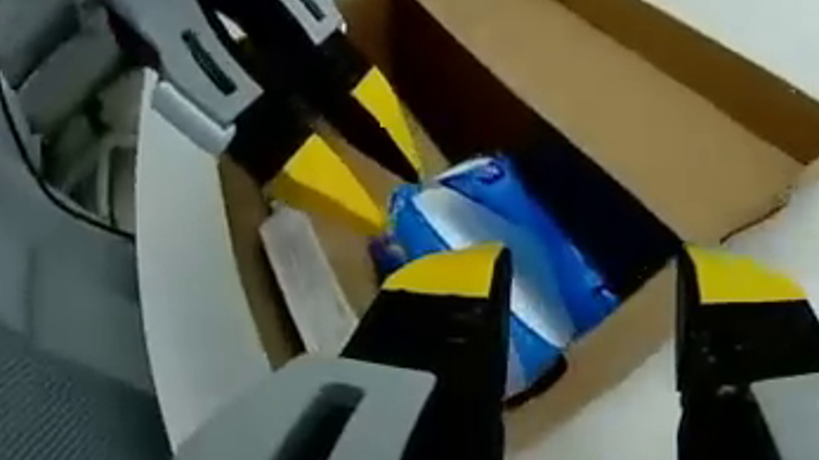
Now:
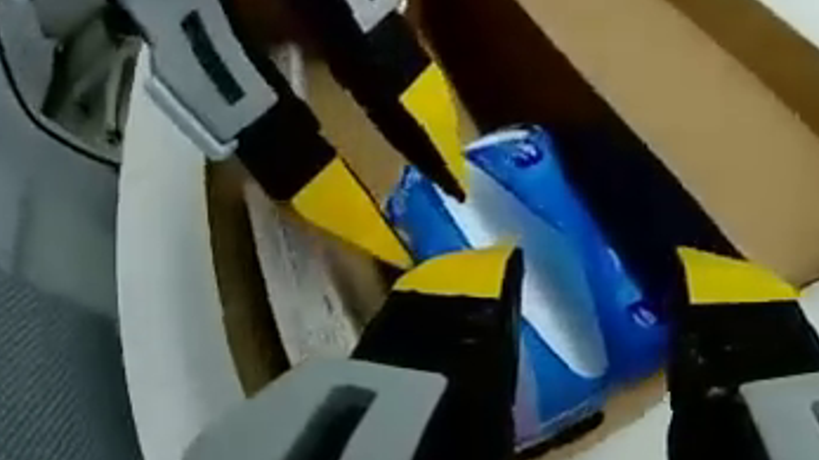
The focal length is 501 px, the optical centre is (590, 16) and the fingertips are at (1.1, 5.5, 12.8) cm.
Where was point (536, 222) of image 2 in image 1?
[505, 225]
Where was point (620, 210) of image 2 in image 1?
[576, 211]
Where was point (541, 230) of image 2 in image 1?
[509, 231]
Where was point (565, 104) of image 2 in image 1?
[517, 129]
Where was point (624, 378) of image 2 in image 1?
[584, 334]
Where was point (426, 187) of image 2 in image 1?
[406, 202]
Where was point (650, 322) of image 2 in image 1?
[612, 300]
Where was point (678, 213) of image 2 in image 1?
[625, 209]
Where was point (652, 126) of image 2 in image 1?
[595, 139]
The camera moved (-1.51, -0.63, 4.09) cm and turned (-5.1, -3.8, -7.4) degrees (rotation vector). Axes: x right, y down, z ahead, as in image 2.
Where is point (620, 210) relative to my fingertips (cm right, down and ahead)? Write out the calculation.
Same point in image 1: (576, 211)
Lens distortion: small
Corrected for the turn = (576, 211) rotated by (5.1, 3.8, 7.4) degrees = (588, 160)
Shift in y = 160 - 210 = -50 px
Pixels from centre = 160 - 16 = 144 px
Depth = (focal length * move down - pixels from centre * move ahead) / shift = (501 * (-0.63) - 144 * 4.09) / (-50) = (-315.63 - 588.96) / (-50) = -904.59 / (-50) = 18.1 cm
Right of the camera ~ 1.2 cm
Down from the camera ~ 7.4 cm
Offset = (right, down, depth) - fingertips = (1.2, 7.4, 18.1) - (1.1, 5.5, 12.8) = (0.1, 1.9, 5.3) cm
Would the fingertips close on that exact spot? no
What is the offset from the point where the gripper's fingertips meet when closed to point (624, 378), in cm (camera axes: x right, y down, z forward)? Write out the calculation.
Same point in image 1: (584, 334)
Lens distortion: too large to triangulate
Estimated depth ~ 13.3 cm
Right of the camera ~ 1.1 cm
Down from the camera ~ 11.9 cm
Offset = (right, down, depth) - fingertips = (1.1, 11.9, 13.3) - (1.1, 5.5, 12.8) = (0.0, 6.4, 0.5) cm
Would the fingertips close on that exact spot? no
